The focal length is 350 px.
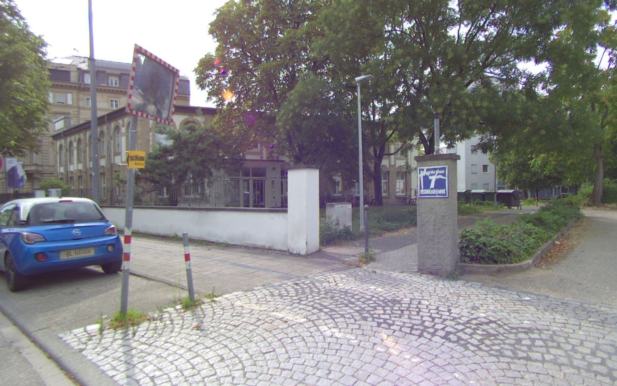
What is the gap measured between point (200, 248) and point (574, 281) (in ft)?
27.3

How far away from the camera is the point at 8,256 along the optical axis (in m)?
5.50

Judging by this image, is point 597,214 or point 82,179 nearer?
point 597,214

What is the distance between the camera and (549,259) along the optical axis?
708 cm

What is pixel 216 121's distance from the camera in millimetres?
21819

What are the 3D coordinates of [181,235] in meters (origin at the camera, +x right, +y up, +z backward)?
(-4.02, -1.28, -10.91)

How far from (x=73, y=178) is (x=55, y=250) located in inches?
1421

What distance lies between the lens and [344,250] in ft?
27.8

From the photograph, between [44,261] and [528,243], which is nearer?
[44,261]

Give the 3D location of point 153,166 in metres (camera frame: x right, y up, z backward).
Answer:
(-8.70, 1.43, -19.39)

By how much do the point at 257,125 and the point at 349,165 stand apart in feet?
19.0

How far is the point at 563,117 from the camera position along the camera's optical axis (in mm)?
12439

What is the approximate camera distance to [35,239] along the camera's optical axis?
5.65 metres

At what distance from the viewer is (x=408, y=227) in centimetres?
1266

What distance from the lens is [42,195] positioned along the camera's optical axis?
21309 millimetres

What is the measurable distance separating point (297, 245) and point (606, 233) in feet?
33.3

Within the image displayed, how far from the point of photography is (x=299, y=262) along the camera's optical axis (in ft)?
24.6

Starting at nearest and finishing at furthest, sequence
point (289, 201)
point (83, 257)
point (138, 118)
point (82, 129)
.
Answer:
point (138, 118)
point (83, 257)
point (289, 201)
point (82, 129)

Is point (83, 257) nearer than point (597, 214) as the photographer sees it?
Yes

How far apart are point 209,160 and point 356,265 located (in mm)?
15213

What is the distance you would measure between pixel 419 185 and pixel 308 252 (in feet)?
9.69

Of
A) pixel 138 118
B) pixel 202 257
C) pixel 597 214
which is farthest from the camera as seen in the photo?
pixel 597 214

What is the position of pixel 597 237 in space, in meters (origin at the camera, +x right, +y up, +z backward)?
(8.39, -1.24, -10.20)
